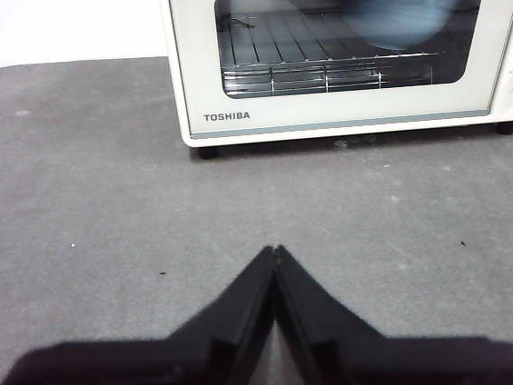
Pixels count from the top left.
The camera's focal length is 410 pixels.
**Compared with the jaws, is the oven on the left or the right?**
right

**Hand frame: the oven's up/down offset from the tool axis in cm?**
up: 3.0 cm

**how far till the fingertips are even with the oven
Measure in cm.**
roughly 27.1 cm

